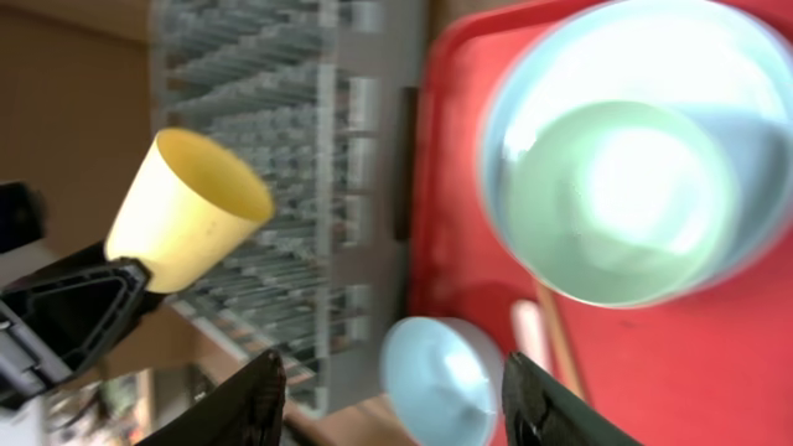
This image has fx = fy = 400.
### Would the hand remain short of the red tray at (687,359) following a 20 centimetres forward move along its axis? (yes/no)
no

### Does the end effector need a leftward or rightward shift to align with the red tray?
right

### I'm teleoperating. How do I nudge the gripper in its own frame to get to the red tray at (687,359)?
right 18.1 centimetres, down 10.8 centimetres, forward 11.8 centimetres

